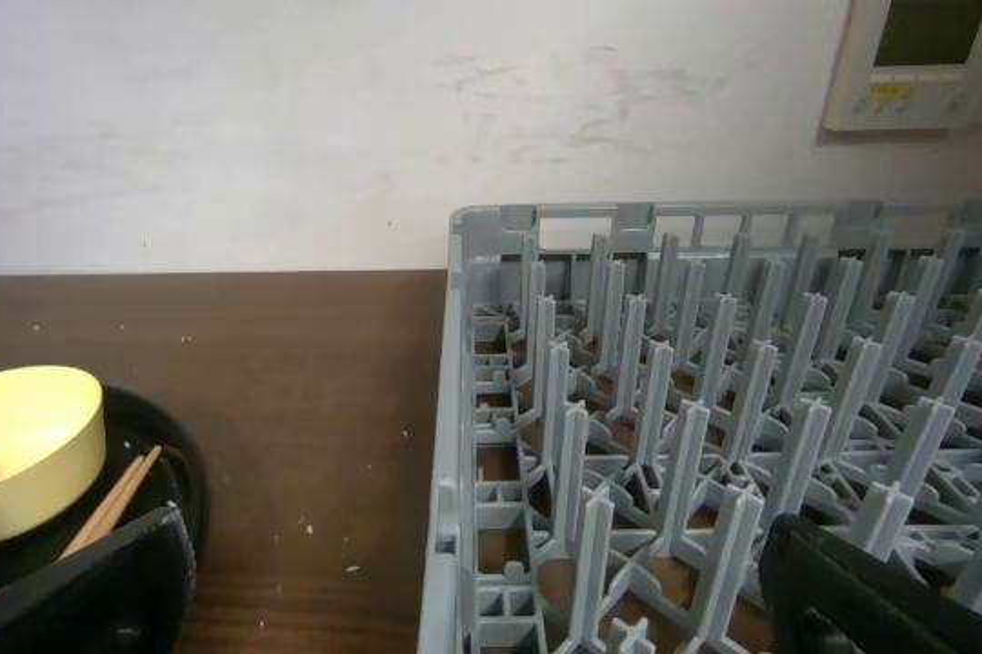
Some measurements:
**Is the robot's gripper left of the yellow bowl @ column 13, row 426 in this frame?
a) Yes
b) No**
b)

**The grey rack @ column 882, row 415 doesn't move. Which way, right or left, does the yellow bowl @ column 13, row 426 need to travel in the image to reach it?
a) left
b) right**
b)

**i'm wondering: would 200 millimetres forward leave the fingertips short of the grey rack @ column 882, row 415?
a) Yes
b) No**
a)

